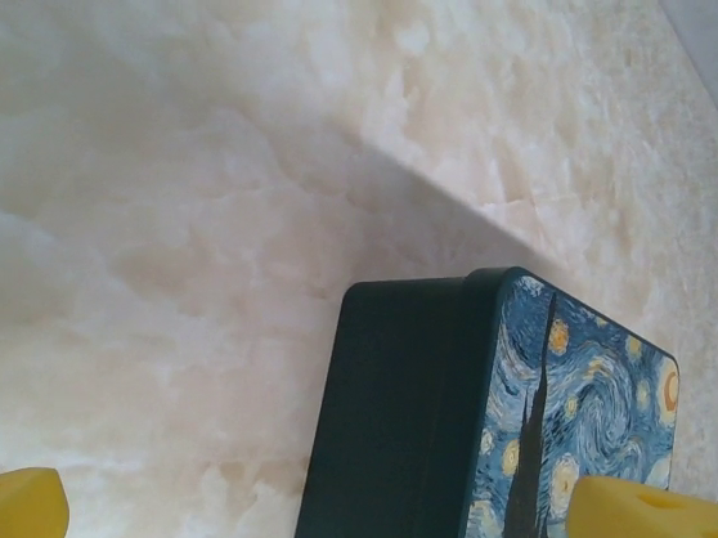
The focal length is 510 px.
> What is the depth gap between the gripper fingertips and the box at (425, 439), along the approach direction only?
That'd be 0.059 metres.
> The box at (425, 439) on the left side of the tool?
No
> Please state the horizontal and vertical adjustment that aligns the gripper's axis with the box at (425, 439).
Shift 0.035 metres right and 0.035 metres down.
